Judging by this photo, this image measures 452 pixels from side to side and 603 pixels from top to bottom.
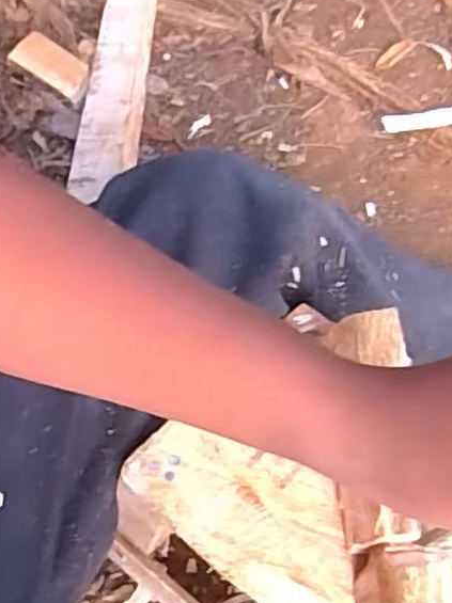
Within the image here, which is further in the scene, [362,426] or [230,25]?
[230,25]

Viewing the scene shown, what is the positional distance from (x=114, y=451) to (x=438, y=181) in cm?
55.6

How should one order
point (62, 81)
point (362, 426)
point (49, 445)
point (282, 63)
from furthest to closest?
1. point (282, 63)
2. point (62, 81)
3. point (49, 445)
4. point (362, 426)

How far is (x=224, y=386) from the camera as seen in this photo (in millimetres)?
268

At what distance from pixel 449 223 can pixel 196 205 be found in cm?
42.9

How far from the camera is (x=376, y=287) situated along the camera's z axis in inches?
20.88

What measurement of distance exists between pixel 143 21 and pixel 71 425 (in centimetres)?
52.4

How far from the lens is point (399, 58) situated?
0.88m

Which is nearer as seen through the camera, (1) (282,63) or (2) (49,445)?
(2) (49,445)

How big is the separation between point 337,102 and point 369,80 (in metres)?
0.06

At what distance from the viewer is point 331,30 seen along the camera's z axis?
2.890ft

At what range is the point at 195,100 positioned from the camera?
804 millimetres

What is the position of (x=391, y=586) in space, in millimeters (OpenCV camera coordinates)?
(85, 146, 361)

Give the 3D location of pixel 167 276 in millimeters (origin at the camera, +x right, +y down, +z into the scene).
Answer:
(-23, -10, 287)

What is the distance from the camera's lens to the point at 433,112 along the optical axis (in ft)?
2.83

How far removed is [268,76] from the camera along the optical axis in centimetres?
82.6

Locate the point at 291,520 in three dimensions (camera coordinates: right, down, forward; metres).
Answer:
(0.038, 0.126, 0.408)

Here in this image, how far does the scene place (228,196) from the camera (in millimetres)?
478

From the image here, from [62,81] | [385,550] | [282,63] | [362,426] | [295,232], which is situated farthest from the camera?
[282,63]

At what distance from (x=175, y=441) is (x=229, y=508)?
48 mm

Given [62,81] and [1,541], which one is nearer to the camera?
[1,541]

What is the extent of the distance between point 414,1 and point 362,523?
30.53 inches

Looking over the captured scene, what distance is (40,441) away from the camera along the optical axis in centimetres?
41.8
